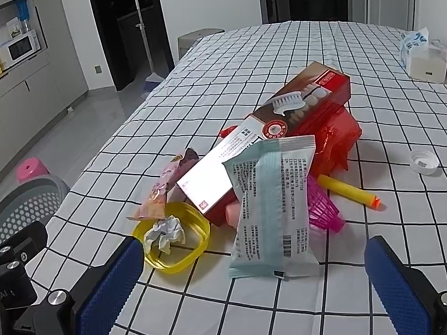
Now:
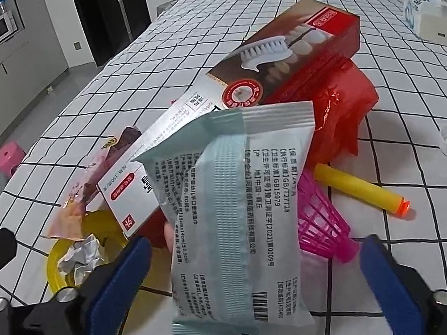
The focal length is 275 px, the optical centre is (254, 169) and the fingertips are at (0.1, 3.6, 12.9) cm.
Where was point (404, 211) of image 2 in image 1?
[377, 205]
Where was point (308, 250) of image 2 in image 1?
[313, 224]
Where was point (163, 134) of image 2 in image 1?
[226, 152]
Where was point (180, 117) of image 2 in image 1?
[235, 142]
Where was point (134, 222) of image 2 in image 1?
[207, 204]
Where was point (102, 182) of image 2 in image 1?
[180, 181]
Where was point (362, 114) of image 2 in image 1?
[351, 143]
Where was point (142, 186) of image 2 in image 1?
[211, 183]
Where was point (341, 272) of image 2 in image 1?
[334, 238]
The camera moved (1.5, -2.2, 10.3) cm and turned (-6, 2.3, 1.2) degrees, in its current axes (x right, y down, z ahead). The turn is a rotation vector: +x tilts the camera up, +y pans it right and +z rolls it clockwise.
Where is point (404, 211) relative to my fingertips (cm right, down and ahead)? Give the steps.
In image 1: (377, 205)
Lens distortion: too large to triangulate
Depth ≈ 15.8 cm
Right of the camera ≈ 9.8 cm
Down from the camera ≈ 2.7 cm
Offset = (right, down, depth) − fingertips = (9.8, 2.7, 15.8) − (0.1, 3.6, 12.9) = (9.7, -0.9, 2.9) cm
Between the fingers? no
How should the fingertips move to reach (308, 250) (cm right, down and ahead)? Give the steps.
In image 1: (313, 224)
Lens distortion: small
Without the rotation = (313, 224) rotated by (6, -2.3, -1.2) degrees = (302, 193)
Parallax in y = 193 − 250 = -57 px
Pixels from centre = 193 − 169 = 24 px
Depth = (focal length × move down − pixels from centre × move ahead) ÷ parallax = (275 × (-2.2) − 24 × 10.3) ÷ (-57) = (-605 − 247.2) ÷ (-57) = -852.2 ÷ (-57) = 15.0 cm
Right of the camera ≈ 3.1 cm
Down from the camera ≈ 4.6 cm
Offset = (right, down, depth) − fingertips = (3.1, 4.6, 15.0) − (0.1, 3.6, 12.9) = (3.0, 1.0, 2.1) cm
Between the fingers? no
